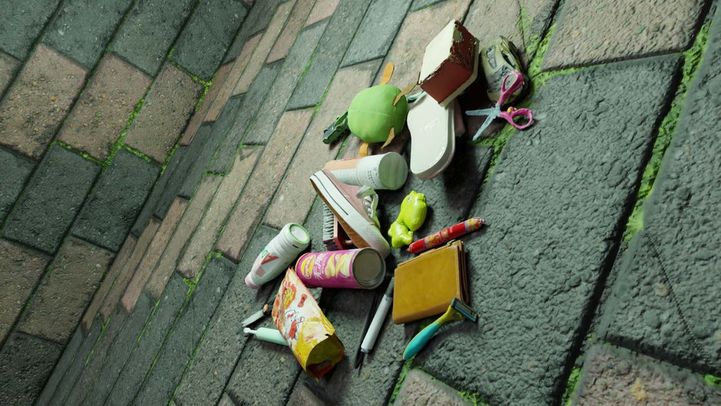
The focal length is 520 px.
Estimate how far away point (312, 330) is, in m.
0.901
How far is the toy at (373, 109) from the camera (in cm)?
109.2
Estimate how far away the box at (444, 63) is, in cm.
91.7
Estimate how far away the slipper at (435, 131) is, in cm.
92.7
